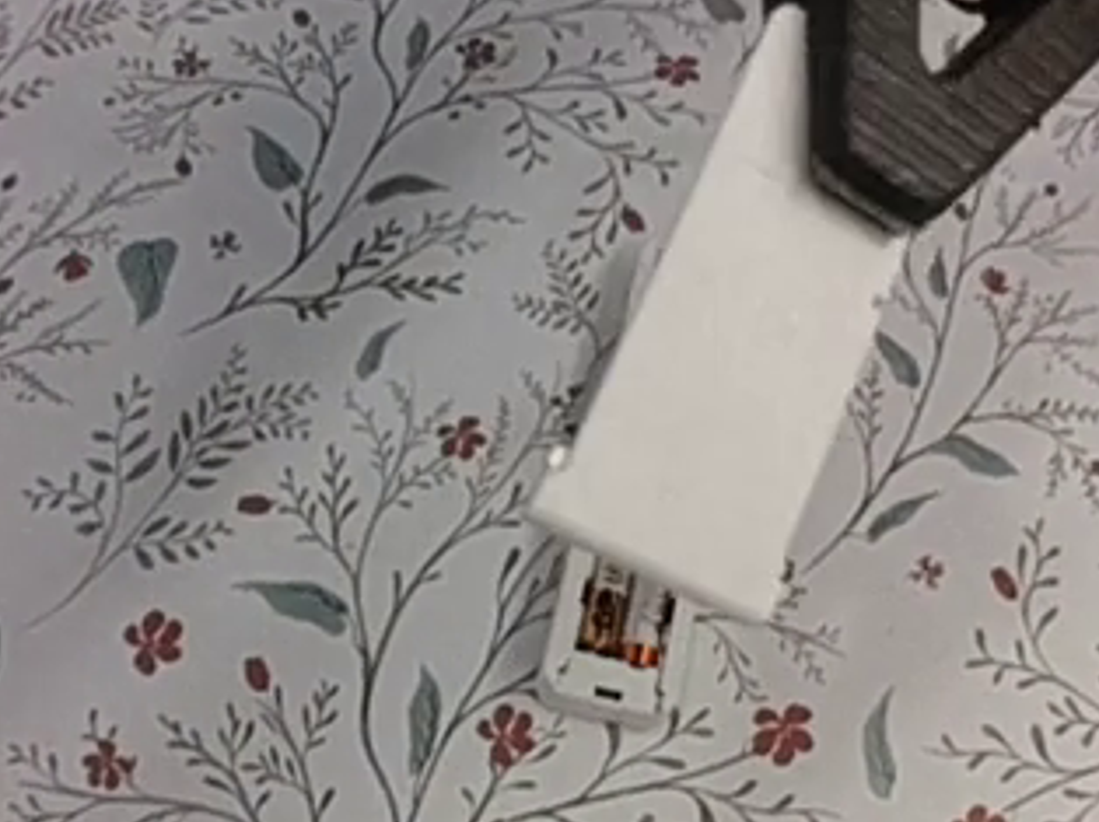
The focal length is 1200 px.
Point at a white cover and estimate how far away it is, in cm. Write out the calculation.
Location: (726, 390)
Endpoints: (649, 260), (863, 363)
Size in the image = √((863 − 649)² + (363 − 260)²) = 237 px
Real size ≈ 2.4 cm
Distance from the camera = focal length × real size / size in the image = 1200 × 2.4 / 237 = 12.2 cm
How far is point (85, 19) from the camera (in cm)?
41.5
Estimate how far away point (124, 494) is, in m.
0.317
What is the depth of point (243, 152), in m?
0.389
